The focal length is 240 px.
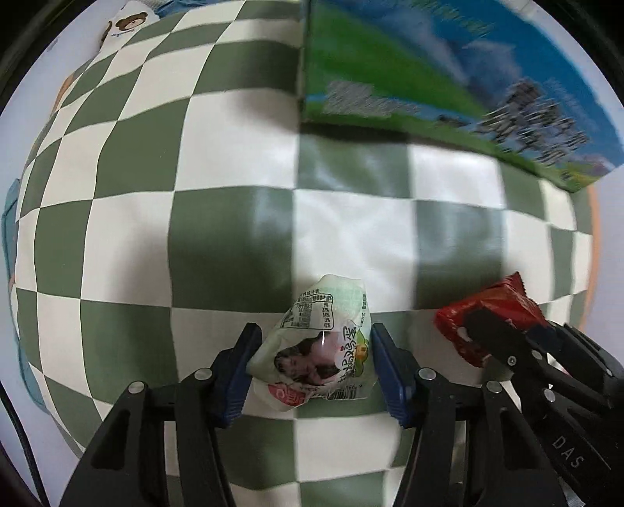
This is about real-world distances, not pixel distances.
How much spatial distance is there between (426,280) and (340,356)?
9.2cm

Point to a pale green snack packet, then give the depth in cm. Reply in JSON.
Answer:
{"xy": [324, 351], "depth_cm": 8.8}

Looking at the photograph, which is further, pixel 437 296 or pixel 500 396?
pixel 437 296

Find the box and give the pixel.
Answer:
(429, 77)

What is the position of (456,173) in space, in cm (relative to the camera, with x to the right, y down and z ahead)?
(11.1, -6.8, 15.5)

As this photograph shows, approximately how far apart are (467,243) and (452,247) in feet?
0.054

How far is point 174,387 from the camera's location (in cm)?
7.2

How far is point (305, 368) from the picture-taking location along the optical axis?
87mm

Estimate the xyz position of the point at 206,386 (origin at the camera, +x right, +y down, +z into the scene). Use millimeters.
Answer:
(-38, 44, 71)

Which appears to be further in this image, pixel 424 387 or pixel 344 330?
pixel 344 330

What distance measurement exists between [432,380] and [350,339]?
0.123 ft

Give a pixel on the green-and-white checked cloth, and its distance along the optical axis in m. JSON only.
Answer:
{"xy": [195, 195], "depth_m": 0.138}

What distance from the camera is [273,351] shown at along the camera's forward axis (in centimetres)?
9.0

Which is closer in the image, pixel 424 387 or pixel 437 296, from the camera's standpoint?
pixel 424 387

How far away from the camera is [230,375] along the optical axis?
8.0 cm

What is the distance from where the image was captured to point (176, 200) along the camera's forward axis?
0.450ft

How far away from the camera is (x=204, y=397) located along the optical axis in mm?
67

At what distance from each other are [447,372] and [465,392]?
0.095 metres

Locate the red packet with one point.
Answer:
(499, 308)

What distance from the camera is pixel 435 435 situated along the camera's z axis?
48mm

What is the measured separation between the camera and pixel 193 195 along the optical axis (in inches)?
5.44
